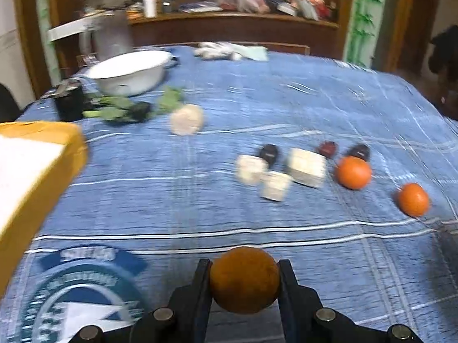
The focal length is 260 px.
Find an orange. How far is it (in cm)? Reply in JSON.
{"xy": [244, 280], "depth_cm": 9.8}
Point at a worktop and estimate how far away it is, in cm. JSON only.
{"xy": [329, 224], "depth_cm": 21.2}
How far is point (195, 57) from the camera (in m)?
0.517
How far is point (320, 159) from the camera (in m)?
0.233
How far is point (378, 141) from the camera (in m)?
0.316
